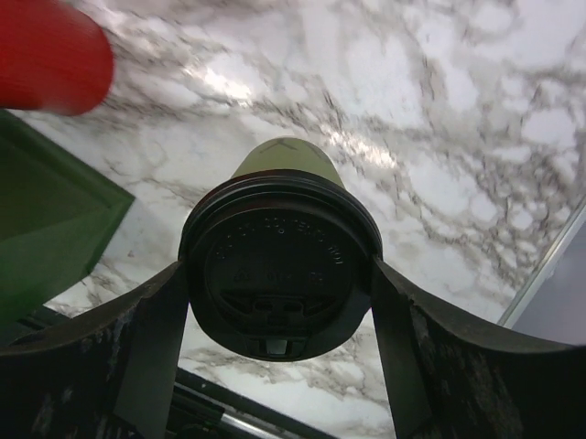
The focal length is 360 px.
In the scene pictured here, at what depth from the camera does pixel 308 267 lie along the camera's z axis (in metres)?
0.143

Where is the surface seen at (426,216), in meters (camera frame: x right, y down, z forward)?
(0.142, -0.006, 0.389)

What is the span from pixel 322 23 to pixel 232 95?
115 mm

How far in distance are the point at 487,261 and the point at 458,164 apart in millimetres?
115

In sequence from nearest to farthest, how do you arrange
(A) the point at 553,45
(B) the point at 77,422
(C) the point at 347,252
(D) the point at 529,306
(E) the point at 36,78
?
(B) the point at 77,422 < (C) the point at 347,252 < (E) the point at 36,78 < (A) the point at 553,45 < (D) the point at 529,306

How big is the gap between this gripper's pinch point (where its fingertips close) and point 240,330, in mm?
33

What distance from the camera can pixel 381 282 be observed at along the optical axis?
0.127 meters

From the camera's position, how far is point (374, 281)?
5.45 inches

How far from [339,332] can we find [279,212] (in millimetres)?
61

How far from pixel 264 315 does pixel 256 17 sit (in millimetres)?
315

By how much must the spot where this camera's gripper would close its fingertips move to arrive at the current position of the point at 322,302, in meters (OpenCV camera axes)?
(0.017, 0.014, 0.001)

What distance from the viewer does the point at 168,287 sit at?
11.9 cm

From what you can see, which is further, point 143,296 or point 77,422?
point 143,296

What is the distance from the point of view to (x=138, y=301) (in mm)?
99

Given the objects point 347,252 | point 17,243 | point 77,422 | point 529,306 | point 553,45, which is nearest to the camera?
point 77,422

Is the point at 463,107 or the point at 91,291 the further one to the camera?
the point at 91,291

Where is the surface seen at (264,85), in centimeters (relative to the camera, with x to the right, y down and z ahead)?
(-3.2, -13.9, 36.6)

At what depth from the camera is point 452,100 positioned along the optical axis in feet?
1.193

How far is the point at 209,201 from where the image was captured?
0.456ft

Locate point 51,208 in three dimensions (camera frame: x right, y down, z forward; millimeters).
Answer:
(-189, -10, 275)

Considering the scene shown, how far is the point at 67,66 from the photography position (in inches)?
11.81

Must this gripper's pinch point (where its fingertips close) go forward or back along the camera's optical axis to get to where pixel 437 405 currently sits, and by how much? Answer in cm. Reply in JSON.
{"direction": "back", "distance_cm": 7.1}

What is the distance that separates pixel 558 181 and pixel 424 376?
39.1cm

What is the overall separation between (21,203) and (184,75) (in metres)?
0.195

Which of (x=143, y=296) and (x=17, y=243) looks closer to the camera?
(x=143, y=296)

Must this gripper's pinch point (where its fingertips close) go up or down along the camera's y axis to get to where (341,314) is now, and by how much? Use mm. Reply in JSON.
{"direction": "down", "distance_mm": 19}

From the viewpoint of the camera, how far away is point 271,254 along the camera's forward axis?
5.51 inches
